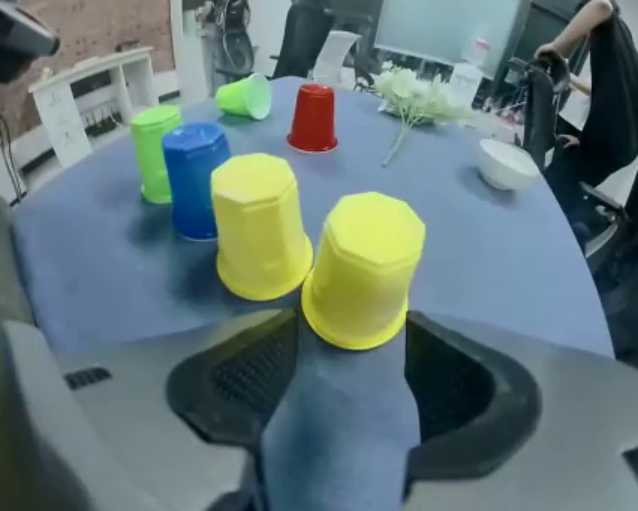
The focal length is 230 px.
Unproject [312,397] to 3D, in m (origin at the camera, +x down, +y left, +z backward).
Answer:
(0.084, 0.005, -0.129)

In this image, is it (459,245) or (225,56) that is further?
(225,56)

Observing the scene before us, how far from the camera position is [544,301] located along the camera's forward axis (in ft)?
0.52

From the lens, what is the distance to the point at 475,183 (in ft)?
0.88

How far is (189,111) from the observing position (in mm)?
344

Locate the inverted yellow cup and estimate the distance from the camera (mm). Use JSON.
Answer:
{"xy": [366, 265], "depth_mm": 94}

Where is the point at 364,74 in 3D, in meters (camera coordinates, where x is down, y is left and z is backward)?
(-1.845, -0.434, -1.805)

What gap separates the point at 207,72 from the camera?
6.677ft

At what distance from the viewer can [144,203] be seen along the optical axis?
20.7 cm

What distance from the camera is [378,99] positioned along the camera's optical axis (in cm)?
46.4

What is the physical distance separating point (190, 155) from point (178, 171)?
1.8 centimetres

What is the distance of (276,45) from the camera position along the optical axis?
7.729 ft

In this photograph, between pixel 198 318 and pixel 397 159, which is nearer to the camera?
pixel 198 318

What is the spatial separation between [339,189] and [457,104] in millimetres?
349

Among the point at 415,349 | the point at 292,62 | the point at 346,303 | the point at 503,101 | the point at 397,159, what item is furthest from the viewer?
the point at 503,101

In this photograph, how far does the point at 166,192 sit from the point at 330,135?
0.21 metres

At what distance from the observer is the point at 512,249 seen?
198 millimetres

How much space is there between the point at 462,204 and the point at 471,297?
0.13m
